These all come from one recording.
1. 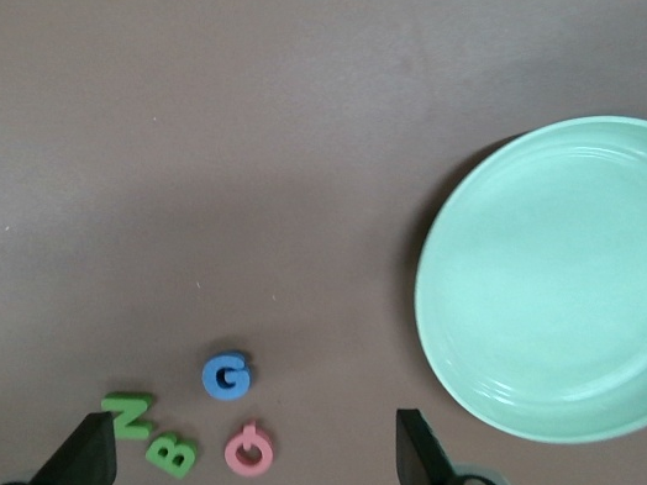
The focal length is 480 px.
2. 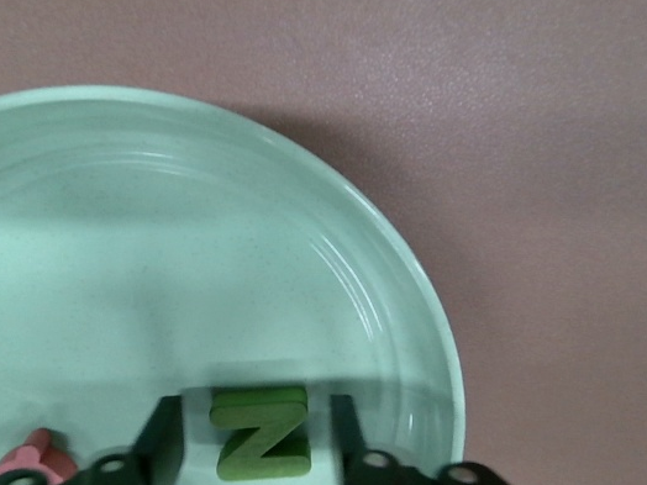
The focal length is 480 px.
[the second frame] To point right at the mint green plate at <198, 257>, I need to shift 0.02 m left and 0.06 m up.
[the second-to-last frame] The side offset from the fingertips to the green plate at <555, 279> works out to 0.18 m right.
